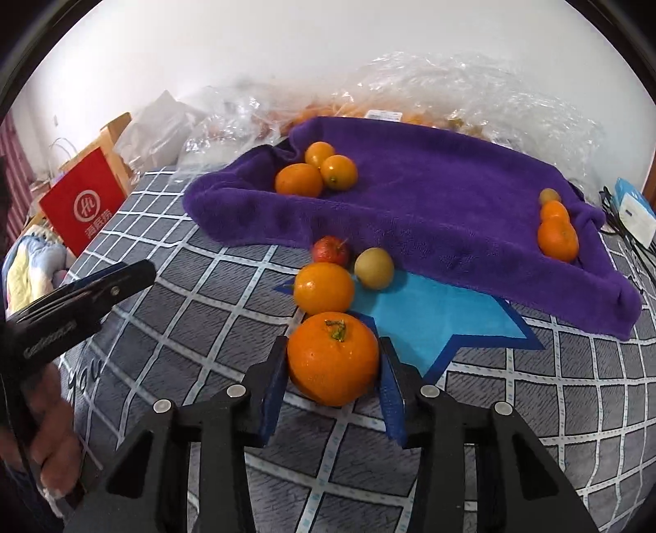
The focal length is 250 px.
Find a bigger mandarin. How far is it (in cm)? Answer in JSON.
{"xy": [333, 358], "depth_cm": 9.4}
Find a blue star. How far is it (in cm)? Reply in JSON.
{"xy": [429, 319], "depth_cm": 13.8}
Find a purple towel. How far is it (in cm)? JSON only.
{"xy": [452, 206], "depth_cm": 19.6}
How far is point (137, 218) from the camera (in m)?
0.239
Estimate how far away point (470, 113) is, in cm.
27.7
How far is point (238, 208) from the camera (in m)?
0.167
